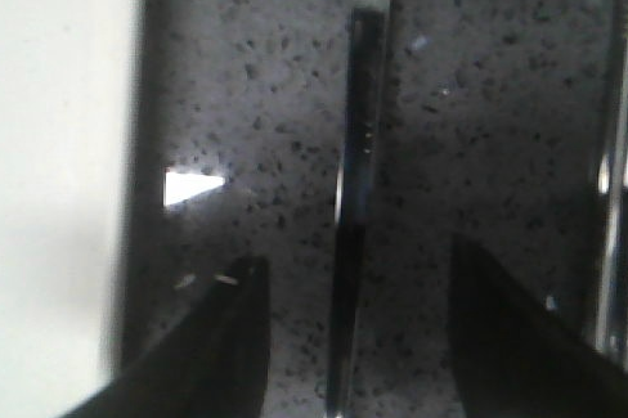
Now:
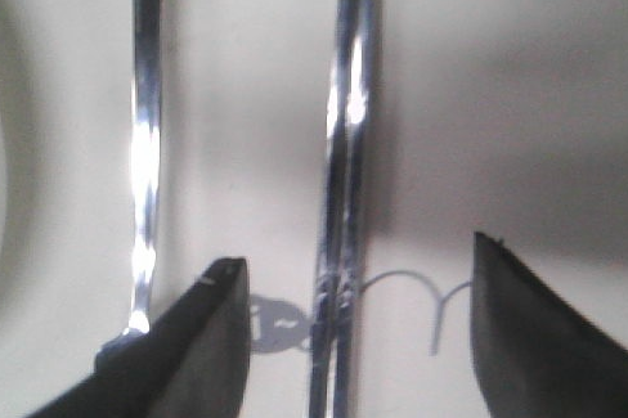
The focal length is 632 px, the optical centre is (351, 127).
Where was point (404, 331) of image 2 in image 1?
out of view
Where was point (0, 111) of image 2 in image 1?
out of view
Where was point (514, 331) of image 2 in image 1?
on the gripper
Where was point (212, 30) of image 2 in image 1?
out of view
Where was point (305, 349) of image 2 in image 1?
out of view
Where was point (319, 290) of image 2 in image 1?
out of view
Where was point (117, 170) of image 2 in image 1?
out of view
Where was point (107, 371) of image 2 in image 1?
on the gripper
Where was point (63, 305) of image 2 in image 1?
out of view
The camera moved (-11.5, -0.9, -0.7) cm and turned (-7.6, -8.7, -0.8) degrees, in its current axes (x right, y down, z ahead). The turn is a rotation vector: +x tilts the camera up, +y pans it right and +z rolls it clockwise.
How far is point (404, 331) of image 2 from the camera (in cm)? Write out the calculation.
In image 1: out of view, so can't triangulate
Estimated depth ≈ 17.3 cm
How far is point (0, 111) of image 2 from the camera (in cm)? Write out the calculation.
In image 1: out of view, so can't triangulate
Estimated depth ≈ 16.9 cm
